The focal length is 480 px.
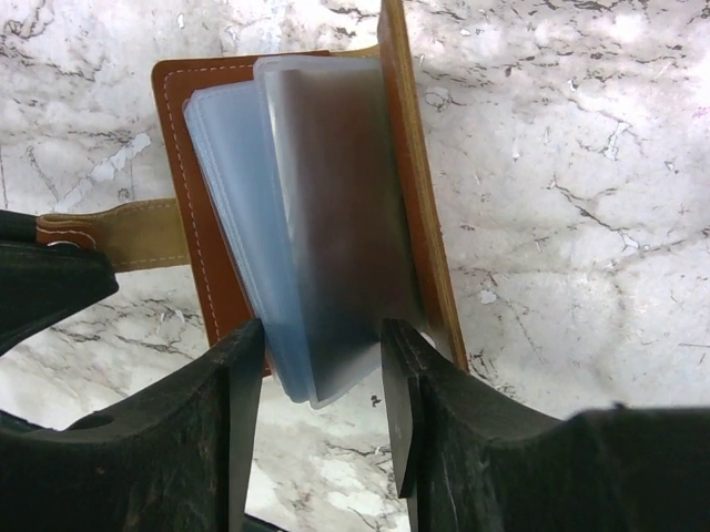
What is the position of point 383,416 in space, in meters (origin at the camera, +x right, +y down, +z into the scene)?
(0.012, 0.064, 0.206)

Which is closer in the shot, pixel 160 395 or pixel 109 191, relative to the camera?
pixel 160 395

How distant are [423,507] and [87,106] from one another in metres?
0.197

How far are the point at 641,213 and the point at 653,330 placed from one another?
0.043 m

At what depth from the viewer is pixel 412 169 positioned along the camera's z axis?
0.117m

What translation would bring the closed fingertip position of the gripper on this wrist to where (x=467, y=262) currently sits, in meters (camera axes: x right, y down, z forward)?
(0.051, -0.021, 0.029)

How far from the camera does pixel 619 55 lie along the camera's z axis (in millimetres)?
148

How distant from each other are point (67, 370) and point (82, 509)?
22.8 centimetres

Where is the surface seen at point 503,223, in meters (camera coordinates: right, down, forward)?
(0.052, -0.015, 0.171)

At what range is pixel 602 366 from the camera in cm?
17.7

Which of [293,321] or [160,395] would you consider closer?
[160,395]

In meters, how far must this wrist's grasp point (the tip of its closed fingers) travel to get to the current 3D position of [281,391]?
0.080

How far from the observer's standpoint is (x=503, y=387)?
189 mm

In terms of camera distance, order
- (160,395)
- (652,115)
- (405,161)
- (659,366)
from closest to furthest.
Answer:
(160,395) < (405,161) < (652,115) < (659,366)

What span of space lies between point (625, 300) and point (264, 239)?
0.126 metres

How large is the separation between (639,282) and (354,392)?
117 millimetres

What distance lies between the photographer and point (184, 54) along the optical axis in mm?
180

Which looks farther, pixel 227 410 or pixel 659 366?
pixel 659 366

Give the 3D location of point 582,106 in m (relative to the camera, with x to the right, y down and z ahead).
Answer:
(0.073, -0.051, 0.154)

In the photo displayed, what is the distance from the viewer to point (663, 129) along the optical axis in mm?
151

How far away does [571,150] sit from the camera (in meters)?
0.159

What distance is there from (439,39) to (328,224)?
7.8 cm

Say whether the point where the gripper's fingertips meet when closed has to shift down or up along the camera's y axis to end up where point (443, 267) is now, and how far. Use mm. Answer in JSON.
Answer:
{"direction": "up", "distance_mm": 19}

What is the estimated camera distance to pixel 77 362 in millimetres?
240

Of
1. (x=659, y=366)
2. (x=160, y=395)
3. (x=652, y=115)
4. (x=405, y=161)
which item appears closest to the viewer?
(x=160, y=395)

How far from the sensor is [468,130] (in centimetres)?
16.5

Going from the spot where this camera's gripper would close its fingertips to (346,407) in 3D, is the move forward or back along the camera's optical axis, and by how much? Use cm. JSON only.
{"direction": "forward", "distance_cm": 6.0}
